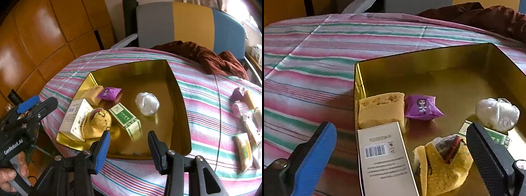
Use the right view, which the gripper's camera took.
### Tell me the width of the purple packet seen at [422, 106] in the real world. Give it in centimeters. A rough figure will do. Digits only.
5

### Please report the distance between the lens and the purple packet seen at [422, 106]. Give it in centimeters. A rough figure will do. Digits only.
27

### Give the depth of the brown cloth seen at [506, 25] relative to the camera. Give it in centimeters. A rough figure will do. Digits only.
48

